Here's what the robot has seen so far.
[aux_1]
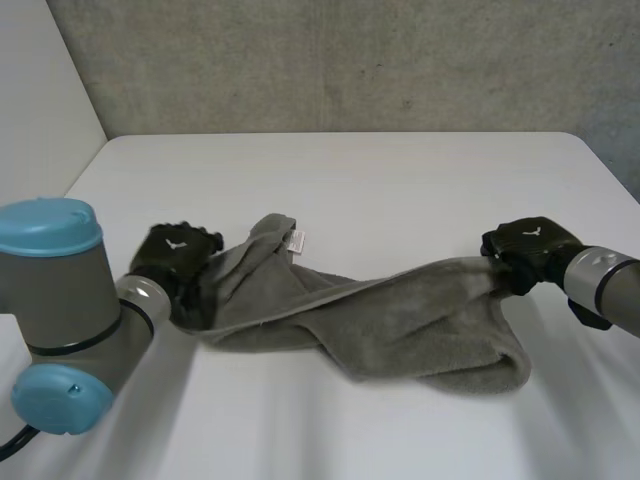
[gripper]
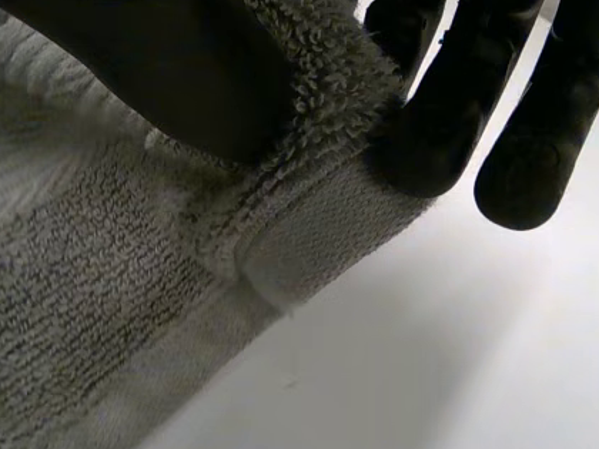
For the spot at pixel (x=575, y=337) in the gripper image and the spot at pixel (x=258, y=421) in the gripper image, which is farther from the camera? spot at pixel (x=575, y=337) in the gripper image
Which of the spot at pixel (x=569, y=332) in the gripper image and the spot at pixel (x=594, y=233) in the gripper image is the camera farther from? spot at pixel (x=594, y=233) in the gripper image
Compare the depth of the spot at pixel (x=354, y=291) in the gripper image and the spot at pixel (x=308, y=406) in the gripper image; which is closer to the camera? spot at pixel (x=308, y=406) in the gripper image
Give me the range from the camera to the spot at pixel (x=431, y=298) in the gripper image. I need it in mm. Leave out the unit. 206
